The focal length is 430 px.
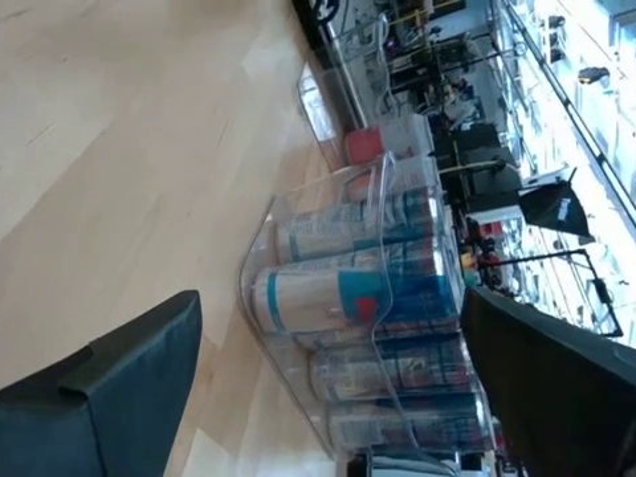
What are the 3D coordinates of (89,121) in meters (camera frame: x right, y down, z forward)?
(-0.112, -0.057, 0.202)

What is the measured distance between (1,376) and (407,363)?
279 millimetres

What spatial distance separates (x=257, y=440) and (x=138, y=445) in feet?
0.789

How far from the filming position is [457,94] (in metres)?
3.798

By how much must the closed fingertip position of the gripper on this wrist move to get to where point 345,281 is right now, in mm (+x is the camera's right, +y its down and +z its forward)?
(14, 10, 171)

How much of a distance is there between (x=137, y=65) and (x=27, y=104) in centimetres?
8.7

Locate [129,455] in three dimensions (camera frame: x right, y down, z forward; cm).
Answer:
(-3.0, 3.5, 6.7)

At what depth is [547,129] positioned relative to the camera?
13.371 ft

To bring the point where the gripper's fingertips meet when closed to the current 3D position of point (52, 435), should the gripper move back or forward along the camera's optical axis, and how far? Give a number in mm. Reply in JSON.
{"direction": "back", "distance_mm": 62}

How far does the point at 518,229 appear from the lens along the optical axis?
353.0cm

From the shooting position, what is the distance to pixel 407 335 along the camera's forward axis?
13.46 inches

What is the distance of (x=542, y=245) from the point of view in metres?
3.625

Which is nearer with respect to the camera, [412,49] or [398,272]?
[398,272]

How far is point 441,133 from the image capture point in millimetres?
3827

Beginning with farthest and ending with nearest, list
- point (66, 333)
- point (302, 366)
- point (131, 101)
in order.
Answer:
1. point (302, 366)
2. point (131, 101)
3. point (66, 333)

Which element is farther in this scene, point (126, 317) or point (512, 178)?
point (512, 178)

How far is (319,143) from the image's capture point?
555 millimetres

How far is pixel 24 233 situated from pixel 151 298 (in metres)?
0.074

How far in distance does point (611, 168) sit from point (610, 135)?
309mm

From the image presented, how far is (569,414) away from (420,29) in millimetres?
4272

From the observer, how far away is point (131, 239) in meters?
0.215

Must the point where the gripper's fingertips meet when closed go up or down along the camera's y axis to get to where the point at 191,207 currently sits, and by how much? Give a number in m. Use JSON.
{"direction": "up", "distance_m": 0.038}

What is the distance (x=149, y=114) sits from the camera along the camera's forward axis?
0.809 ft

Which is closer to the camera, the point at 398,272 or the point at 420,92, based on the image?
the point at 398,272

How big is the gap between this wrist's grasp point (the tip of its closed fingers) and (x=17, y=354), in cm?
12.2

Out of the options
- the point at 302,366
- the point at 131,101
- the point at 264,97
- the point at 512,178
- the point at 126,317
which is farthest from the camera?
the point at 512,178

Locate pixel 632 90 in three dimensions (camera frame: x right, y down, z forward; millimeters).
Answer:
(2643, -1244, 3773)
